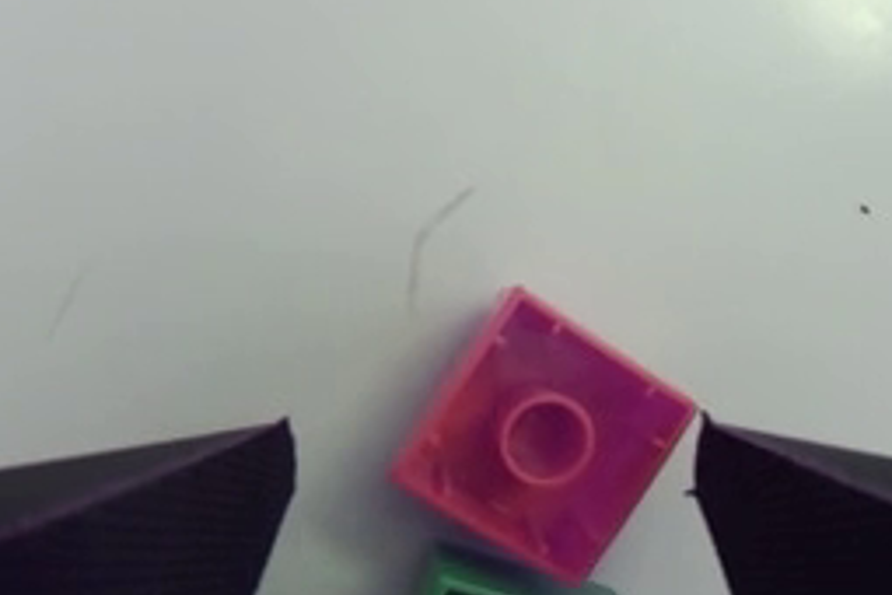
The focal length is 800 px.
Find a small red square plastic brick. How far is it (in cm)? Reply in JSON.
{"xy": [547, 418], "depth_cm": 10.8}
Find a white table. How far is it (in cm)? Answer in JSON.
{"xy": [106, 15], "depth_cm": 12.7}
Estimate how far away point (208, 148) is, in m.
0.127
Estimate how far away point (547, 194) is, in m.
0.131
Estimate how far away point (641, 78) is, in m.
0.135
